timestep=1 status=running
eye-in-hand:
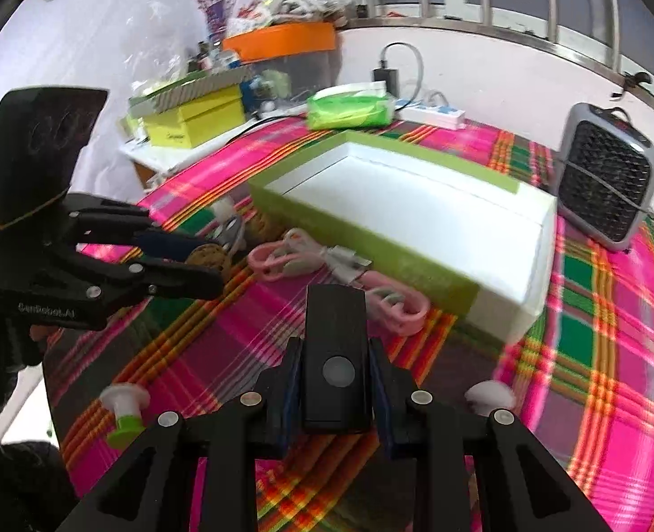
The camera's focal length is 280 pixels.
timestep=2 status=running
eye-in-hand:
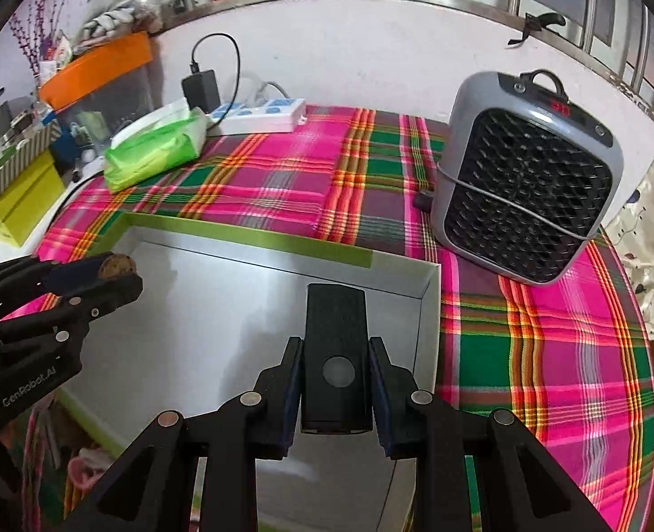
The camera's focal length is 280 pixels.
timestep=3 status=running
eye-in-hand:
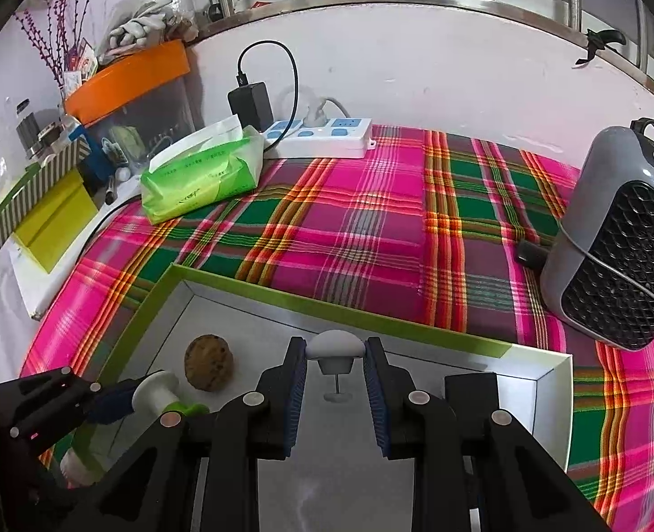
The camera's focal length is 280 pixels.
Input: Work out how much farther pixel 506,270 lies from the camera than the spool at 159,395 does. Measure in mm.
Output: 60
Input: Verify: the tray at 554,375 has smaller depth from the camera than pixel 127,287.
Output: Yes.
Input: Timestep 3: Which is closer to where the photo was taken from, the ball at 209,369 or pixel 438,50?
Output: ball at 209,369
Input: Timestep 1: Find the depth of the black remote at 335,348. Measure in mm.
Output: 107
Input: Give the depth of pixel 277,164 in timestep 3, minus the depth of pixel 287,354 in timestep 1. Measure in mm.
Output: 207
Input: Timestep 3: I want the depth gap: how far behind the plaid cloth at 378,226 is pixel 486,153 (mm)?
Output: 79
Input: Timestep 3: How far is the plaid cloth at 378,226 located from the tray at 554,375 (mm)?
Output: 162
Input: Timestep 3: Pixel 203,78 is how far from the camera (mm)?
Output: 412
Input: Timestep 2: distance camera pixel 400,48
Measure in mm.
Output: 310
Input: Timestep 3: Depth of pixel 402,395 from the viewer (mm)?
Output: 79
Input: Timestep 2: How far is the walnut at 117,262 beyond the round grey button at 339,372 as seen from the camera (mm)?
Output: 29
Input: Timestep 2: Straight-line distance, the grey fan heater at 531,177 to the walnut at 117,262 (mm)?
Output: 242
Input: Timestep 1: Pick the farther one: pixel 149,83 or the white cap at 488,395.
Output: pixel 149,83
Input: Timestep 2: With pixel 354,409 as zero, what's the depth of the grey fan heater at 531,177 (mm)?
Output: 23
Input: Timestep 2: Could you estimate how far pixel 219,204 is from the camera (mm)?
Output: 229
